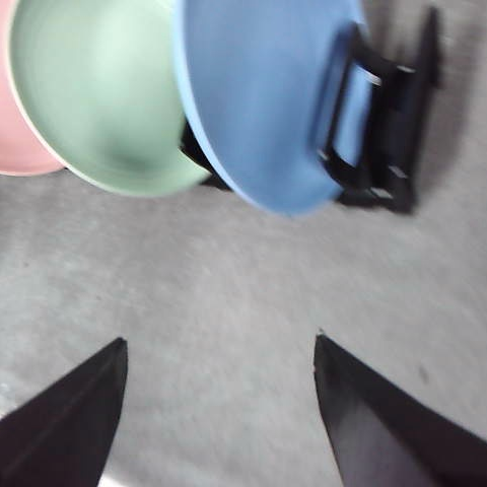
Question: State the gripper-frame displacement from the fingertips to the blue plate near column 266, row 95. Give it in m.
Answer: right: 0.033 meters, then up: 0.052 meters, then forward: 0.231 meters

